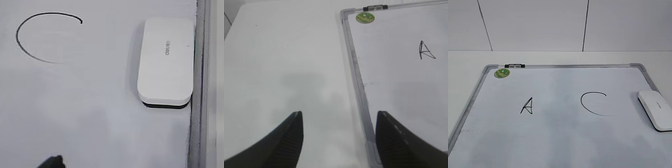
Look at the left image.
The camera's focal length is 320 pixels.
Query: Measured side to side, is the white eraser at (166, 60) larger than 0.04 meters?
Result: Yep.
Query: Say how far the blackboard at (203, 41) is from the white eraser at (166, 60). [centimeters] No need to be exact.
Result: Straight line: 7 centimeters.
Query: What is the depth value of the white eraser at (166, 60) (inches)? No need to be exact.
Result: That's 15 inches.
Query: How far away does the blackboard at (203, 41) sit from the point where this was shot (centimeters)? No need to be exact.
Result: 43 centimeters.
